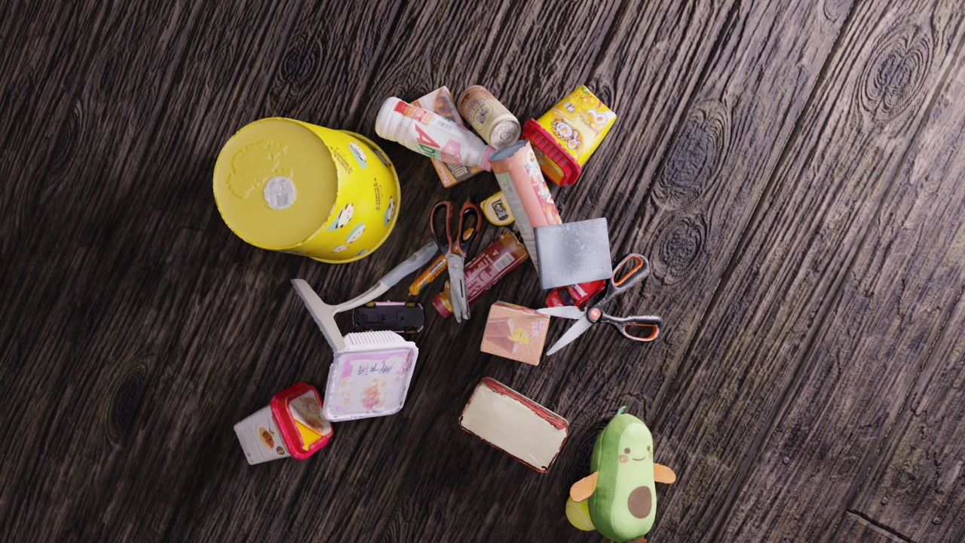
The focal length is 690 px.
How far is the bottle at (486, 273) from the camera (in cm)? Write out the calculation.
Endpoints: (437, 311), (520, 241)
True size ~ 17.8 cm
Size in the image = sqrt((520 - 437)**2 + (311 - 241)**2) = 109 px
Distance from the camera = focal length * true size / size in the image = 690 * 17.8 / 109 = 112.7 cm
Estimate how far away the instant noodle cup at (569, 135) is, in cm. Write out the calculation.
Endpoints: (603, 102), (541, 169)
True size ~ 14.4 cm
Size in the image = sqrt((603 - 541)**2 + (169 - 102)**2) = 91 px
Distance from the camera = focal length * true size / size in the image = 690 * 14.4 / 91 = 109.2 cm
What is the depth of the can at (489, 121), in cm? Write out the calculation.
Endpoints: (463, 92), (514, 143)
True size ~ 11.5 cm
Size in the image = sqrt((514 - 463)**2 + (143 - 92)**2) = 72 px
Distance from the camera = focal length * true size / size in the image = 690 * 11.5 / 72 = 110.2 cm
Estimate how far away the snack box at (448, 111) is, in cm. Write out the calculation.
Endpoints: (430, 92), (462, 181)
True size ~ 15.8 cm
Size in the image = sqrt((462 - 430)**2 + (181 - 92)**2) = 95 px
Distance from the camera = focal length * true size / size in the image = 690 * 15.8 / 95 = 114.8 cm
